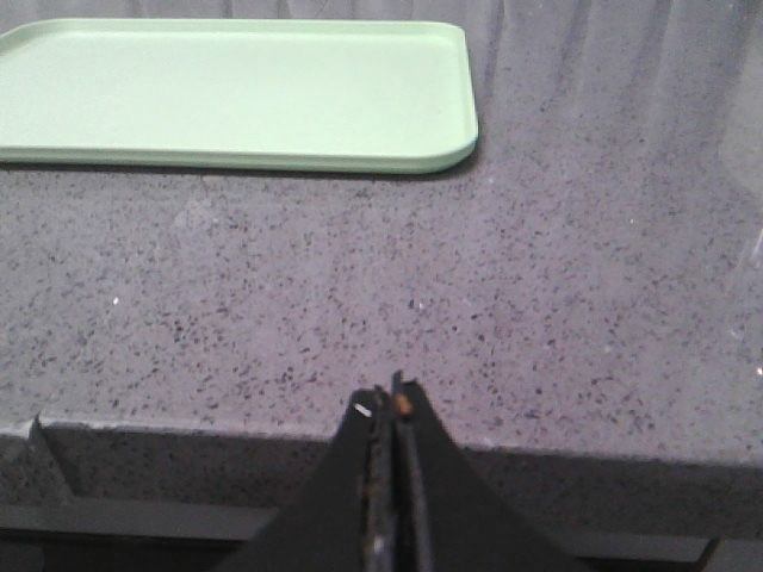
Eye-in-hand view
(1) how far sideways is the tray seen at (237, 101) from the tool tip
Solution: The sideways correction needed to align the end effector with the tray seen at (237, 101) is 9.5 cm to the left.
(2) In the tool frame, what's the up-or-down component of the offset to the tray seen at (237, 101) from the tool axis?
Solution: In the eye-in-hand camera, the up/down gap between the gripper's aim and the tray seen at (237, 101) is 4.1 cm up.
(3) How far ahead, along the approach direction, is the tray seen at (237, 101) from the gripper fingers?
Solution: For the fingertips to be even with the tray seen at (237, 101), the arm must advance 29.3 cm.
